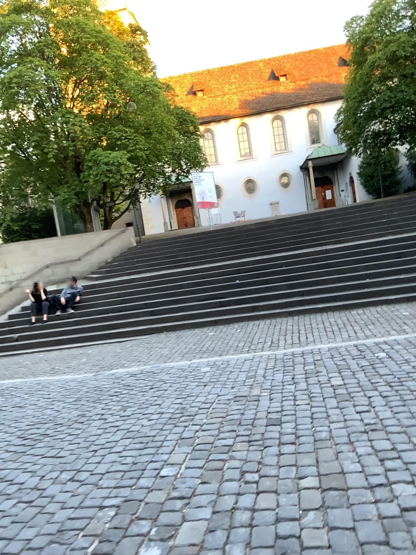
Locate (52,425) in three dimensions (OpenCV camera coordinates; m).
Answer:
(-1.57, 1.55, 4.69)

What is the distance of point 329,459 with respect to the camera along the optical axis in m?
2.96

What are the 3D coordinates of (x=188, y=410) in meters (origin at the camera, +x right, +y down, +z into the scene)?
(-0.18, 1.33, 4.47)

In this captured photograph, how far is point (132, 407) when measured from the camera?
4828 millimetres

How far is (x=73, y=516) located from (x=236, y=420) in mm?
1598

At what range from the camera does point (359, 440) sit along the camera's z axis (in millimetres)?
3184

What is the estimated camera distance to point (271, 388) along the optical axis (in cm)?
477

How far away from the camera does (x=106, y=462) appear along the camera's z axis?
3492 mm

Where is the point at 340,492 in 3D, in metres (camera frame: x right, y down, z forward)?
(0.73, 1.21, 2.55)

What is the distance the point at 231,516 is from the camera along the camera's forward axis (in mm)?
2494

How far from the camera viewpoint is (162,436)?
386 centimetres

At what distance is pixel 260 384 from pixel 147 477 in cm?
212

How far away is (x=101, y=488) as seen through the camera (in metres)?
3.07

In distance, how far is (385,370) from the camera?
475 centimetres
